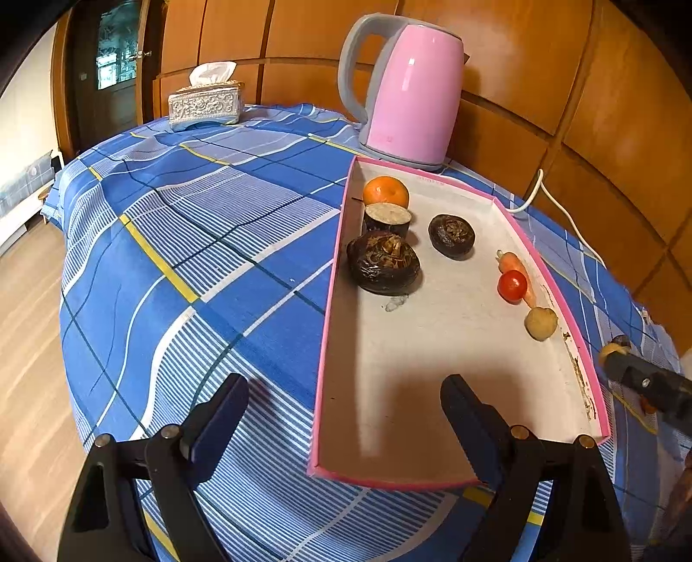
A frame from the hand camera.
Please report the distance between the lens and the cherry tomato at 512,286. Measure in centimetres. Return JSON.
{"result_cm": 18.1}

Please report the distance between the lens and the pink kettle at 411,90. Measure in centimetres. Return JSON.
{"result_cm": 26.9}

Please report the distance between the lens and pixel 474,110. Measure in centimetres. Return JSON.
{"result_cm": 37.7}

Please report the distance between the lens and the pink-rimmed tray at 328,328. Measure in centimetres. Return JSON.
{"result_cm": 11.2}

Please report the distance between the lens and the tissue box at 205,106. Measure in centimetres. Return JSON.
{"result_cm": 40.0}

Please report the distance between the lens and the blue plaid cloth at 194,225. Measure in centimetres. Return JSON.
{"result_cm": 19.2}

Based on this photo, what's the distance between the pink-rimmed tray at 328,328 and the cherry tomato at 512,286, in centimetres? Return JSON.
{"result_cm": 15.8}

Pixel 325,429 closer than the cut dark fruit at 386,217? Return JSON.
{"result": true}

